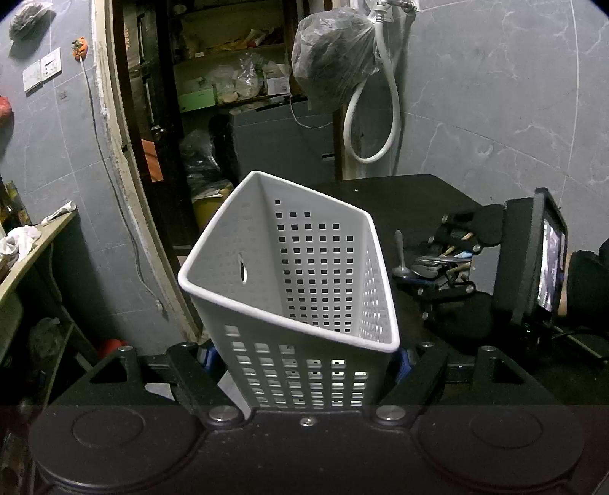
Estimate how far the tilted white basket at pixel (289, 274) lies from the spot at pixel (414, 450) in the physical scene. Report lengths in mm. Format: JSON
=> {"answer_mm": 181}
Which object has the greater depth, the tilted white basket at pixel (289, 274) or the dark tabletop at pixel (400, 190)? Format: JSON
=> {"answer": "dark tabletop"}
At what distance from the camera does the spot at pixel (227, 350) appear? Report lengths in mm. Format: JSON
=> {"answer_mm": 109}
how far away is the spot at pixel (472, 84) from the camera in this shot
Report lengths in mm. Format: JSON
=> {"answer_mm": 428}
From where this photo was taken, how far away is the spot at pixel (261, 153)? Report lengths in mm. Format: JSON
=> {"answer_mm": 1148}
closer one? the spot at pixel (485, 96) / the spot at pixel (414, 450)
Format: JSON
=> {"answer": "spot at pixel (414, 450)"}
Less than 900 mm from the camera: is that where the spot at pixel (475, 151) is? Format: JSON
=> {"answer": true}
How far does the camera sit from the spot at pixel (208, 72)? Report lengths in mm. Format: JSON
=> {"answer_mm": 1575}
